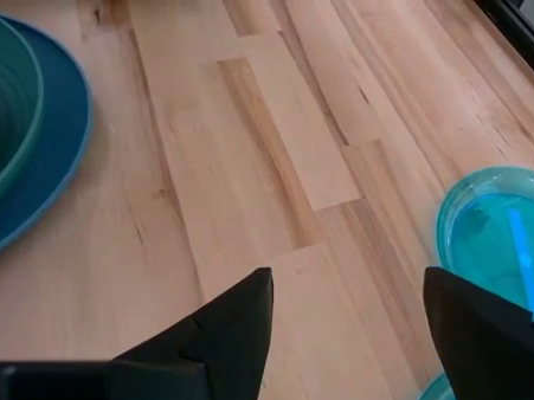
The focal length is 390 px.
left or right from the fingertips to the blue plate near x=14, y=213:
left
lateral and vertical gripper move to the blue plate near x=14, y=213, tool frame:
left by 202 mm, then down by 27 mm
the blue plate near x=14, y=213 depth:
239 mm
